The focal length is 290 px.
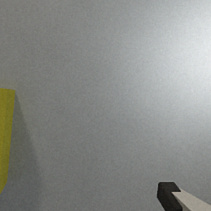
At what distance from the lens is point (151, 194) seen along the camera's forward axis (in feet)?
1.120

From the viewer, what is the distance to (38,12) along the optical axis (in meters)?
0.314

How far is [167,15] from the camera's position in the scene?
338 mm

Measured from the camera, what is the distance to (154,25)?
1.103 feet

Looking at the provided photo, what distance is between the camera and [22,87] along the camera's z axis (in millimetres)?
313

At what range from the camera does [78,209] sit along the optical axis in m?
0.327
